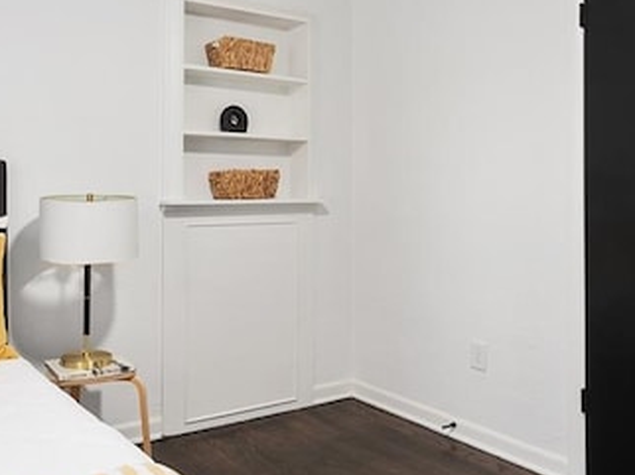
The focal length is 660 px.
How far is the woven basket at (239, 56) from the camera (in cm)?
355.5
